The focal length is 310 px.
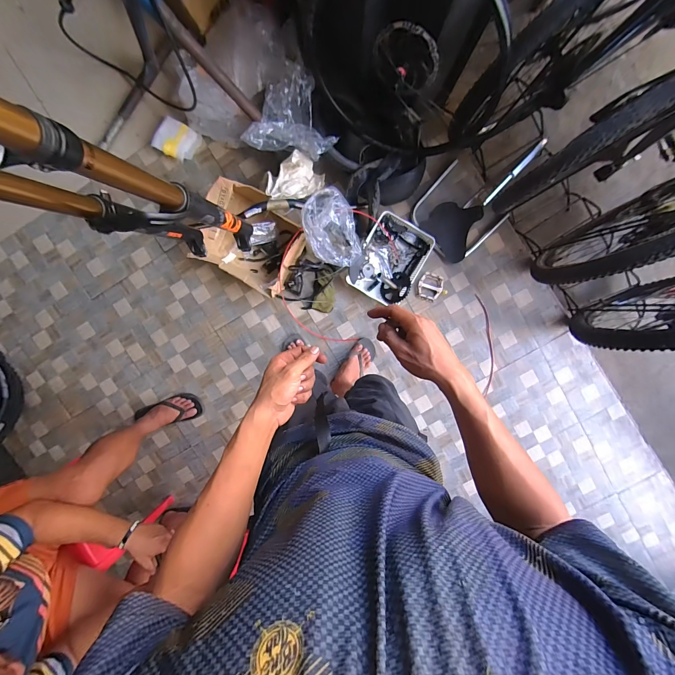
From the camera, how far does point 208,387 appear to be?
4.661 feet

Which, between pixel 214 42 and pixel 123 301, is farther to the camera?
pixel 123 301

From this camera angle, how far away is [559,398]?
1.398 metres

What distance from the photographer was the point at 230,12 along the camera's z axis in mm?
1081

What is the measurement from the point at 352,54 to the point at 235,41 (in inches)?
18.03

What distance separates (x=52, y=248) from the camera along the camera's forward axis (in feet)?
4.429

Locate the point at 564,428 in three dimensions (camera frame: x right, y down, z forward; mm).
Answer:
(1039, 415, 1411)

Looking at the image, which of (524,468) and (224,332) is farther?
(224,332)

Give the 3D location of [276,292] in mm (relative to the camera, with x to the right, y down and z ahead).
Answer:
(-251, -184, 1262)

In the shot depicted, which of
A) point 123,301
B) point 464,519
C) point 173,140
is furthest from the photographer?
point 123,301

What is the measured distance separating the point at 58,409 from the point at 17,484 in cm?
62.9

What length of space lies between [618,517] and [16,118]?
227.8 cm

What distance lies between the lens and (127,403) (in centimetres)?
143.3

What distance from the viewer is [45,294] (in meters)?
1.378

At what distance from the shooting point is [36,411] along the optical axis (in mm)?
1428

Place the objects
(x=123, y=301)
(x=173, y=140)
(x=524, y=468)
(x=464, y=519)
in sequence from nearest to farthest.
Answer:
(x=464, y=519) → (x=524, y=468) → (x=173, y=140) → (x=123, y=301)

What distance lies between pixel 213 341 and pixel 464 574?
1.361 m

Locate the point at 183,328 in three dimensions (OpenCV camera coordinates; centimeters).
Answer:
(-69.0, -4.1, 138.3)

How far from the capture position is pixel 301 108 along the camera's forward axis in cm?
108.6

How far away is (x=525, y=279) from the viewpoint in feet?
4.386

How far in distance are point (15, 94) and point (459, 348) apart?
215.0 cm

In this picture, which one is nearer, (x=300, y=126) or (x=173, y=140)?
(x=300, y=126)

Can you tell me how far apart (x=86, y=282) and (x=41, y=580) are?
1086 millimetres
